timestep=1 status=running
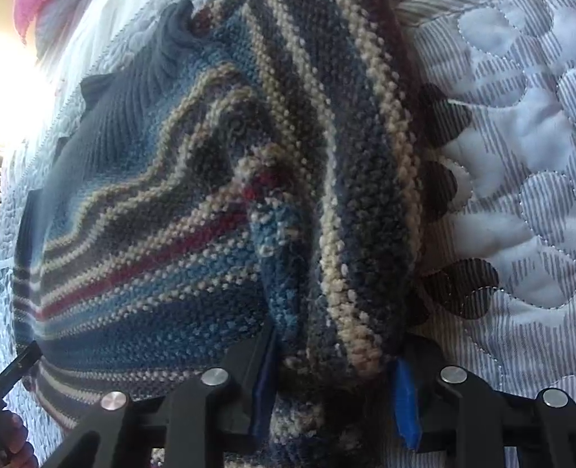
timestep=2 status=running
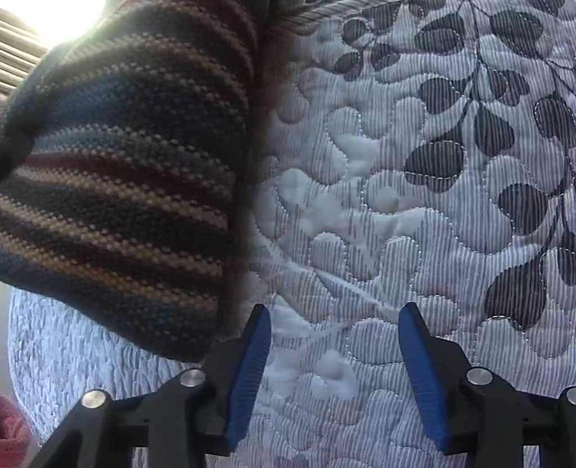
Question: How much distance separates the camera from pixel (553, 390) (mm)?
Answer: 90 mm

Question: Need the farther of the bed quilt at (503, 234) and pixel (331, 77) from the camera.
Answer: pixel (331, 77)

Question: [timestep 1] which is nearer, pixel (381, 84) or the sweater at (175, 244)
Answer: pixel (381, 84)

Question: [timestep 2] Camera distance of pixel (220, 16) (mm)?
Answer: 158 mm

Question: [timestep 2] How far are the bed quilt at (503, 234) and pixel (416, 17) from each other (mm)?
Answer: 122 mm

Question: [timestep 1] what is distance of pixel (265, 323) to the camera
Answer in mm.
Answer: 105 mm

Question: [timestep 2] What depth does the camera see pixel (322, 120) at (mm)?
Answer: 169 mm

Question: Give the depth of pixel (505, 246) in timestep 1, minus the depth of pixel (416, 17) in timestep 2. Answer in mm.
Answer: -63 mm

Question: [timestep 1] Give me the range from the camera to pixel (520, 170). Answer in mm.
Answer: 84 mm

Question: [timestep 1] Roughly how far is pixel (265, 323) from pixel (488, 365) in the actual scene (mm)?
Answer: 70 mm

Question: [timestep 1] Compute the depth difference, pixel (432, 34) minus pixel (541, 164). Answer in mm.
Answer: 22 mm

